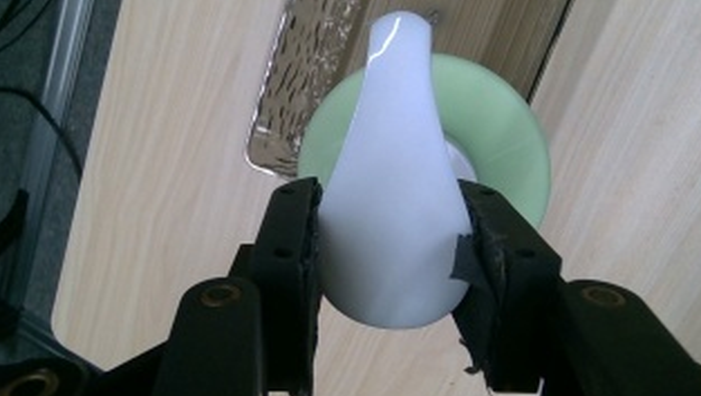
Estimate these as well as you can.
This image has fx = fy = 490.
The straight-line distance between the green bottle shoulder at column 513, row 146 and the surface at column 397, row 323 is nine centimetres.
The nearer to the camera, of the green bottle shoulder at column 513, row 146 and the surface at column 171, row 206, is the green bottle shoulder at column 513, row 146.
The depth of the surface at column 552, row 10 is thirty-two centimetres.
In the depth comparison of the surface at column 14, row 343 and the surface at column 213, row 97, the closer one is the surface at column 213, row 97.
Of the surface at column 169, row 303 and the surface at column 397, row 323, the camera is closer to the surface at column 397, row 323.
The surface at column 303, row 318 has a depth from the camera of eight centimetres.
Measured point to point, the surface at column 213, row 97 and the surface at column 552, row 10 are twenty-six centimetres apart.
